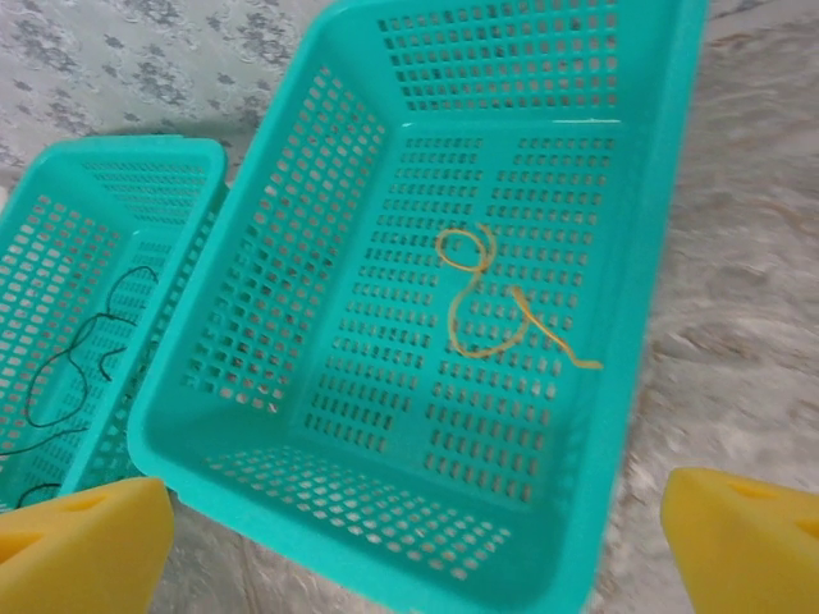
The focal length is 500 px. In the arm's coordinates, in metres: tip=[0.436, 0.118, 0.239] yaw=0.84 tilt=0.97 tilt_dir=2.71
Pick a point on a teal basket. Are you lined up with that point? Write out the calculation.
Teal basket: pixel (311, 409)
Going straight down, the gripper lands at: (550, 529)
Offset right in the picture: about -0.169 m
Offset up in the picture: about 0.087 m
Picture right, in the arm's axes = (cos(yaw), sin(yaw)) = (cos(0.84), sin(0.84)) = (0.667, 0.745)
Picture up, in the arm's axes = (-sin(yaw), cos(yaw)) = (-0.745, 0.667)
Move = offset right * picture right + offset up * picture up = -0.169 * (0.667, 0.745) + 0.087 * (-0.745, 0.667) = (-0.178, -0.068) m
Goal = tip + move = (0.436, 0.118) + (-0.178, -0.068) = (0.258, 0.050) m
Distance to move = sqrt((-0.178)^2 + (-0.068)^2) = 0.191 m
Lined up (within 0.02 m)? 0.191 >= 0.02, so no
